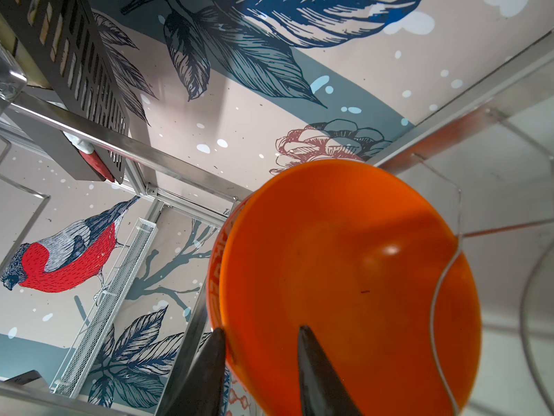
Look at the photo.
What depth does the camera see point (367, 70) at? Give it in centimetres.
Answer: About 25.8 cm
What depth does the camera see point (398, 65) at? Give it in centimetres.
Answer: About 24.3 cm
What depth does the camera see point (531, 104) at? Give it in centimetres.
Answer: About 16.2 cm
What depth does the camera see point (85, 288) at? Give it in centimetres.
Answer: About 64.8 cm
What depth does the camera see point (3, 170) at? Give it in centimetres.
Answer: About 64.8 cm
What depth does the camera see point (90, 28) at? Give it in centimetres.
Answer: About 23.4 cm
